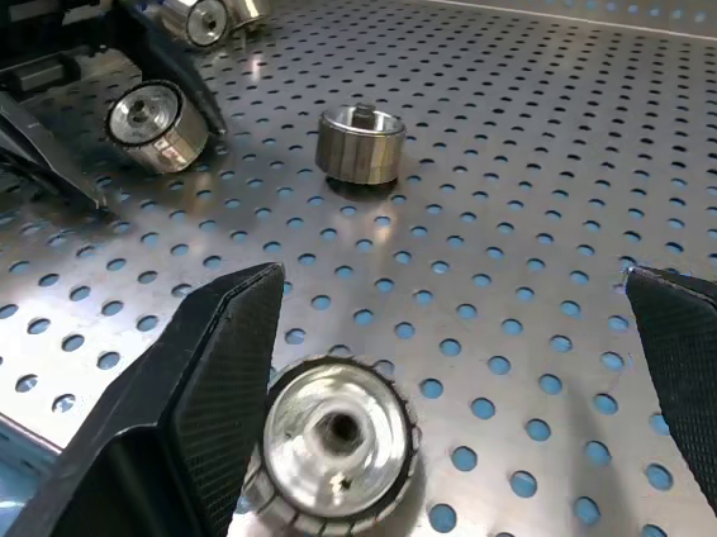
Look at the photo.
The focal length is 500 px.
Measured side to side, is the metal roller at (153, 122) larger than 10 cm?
no

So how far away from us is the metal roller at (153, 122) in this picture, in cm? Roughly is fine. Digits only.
25

